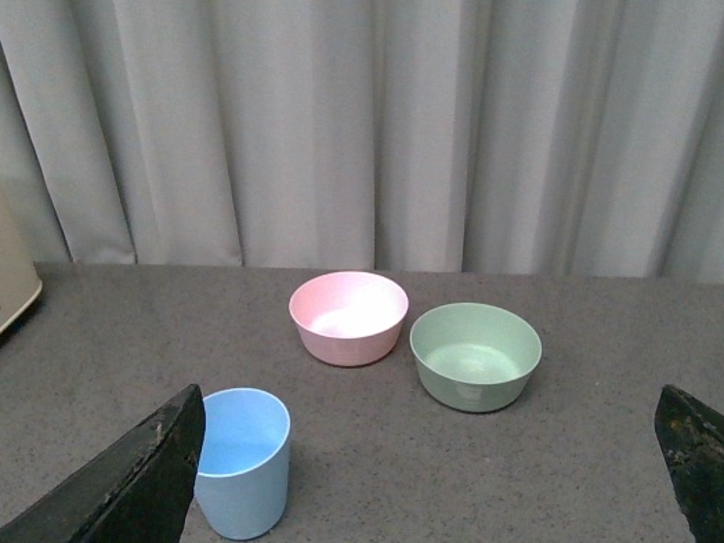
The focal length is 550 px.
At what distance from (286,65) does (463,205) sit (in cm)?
26.1

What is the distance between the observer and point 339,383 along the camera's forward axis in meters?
0.521

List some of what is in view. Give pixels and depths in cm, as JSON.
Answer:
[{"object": "pink bowl", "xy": [347, 318], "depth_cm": 60.7}, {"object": "green bowl", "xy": [477, 354], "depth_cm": 54.5}]

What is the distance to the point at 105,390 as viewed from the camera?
1.703ft

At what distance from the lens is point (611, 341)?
571mm

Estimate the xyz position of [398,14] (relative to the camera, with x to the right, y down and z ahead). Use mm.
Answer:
(39, -272, 581)

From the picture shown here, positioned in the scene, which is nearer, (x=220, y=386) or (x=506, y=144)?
(x=220, y=386)

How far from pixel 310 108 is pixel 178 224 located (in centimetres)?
22.4

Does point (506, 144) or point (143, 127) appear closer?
point (143, 127)

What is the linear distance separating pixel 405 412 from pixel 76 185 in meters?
0.473

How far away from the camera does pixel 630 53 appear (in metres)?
0.600

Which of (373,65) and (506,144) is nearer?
(373,65)

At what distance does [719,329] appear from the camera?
0.589 metres

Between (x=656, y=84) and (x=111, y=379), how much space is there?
0.649m

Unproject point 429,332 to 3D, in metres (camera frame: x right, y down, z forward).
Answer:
(0.066, 0.060, 0.539)

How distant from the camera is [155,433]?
0.084 metres

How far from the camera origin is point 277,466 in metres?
0.356

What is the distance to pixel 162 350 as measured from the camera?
1.872 ft
